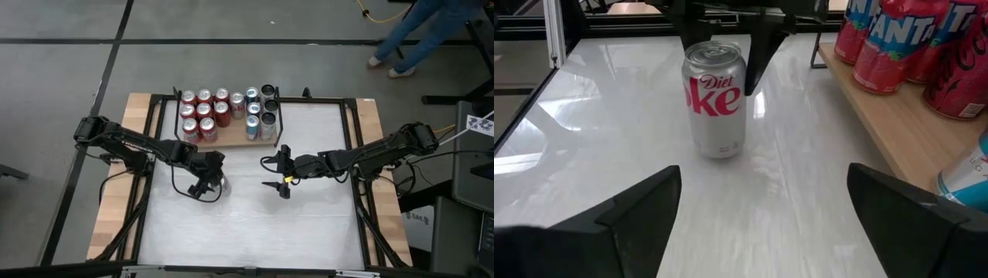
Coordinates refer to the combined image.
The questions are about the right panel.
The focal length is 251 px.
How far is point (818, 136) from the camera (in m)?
0.34
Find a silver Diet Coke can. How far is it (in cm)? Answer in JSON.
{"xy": [715, 101], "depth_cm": 24.0}
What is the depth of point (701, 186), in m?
0.29
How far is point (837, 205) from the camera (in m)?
0.28
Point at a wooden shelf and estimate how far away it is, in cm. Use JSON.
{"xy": [881, 123], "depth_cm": 29.5}
